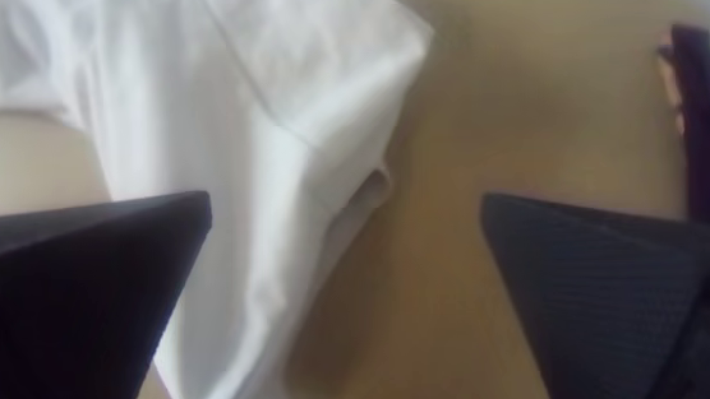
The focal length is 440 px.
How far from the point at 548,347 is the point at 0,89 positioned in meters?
0.367

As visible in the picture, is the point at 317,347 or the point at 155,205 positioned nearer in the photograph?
the point at 155,205

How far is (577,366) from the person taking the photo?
72 millimetres

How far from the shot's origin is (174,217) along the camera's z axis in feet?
0.291

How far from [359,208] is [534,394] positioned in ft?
0.488

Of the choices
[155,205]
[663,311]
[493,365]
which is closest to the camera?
[663,311]

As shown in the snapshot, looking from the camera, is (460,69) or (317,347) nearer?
(317,347)

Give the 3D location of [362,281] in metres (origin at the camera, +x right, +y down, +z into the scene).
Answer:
(0.004, 0.045, 0.236)

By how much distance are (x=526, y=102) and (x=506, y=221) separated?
0.704 ft

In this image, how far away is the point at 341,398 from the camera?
21.3 centimetres

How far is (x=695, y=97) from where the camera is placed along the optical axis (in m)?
0.248

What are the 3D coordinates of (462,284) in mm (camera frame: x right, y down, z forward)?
(59, 49, 237)

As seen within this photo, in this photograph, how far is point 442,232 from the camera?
248mm

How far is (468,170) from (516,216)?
0.573 ft

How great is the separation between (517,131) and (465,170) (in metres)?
0.049

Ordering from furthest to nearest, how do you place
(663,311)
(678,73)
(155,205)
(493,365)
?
(678,73) > (493,365) > (155,205) > (663,311)

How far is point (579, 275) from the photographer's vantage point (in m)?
0.071

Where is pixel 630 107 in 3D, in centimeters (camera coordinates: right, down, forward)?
(21.2, -5.9, 28.6)

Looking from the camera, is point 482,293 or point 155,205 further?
point 482,293

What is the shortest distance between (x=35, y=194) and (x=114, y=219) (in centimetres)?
24.0

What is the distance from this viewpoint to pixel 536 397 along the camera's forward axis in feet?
0.702

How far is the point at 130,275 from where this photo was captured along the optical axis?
2.91 inches

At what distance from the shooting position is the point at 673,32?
26.2 centimetres
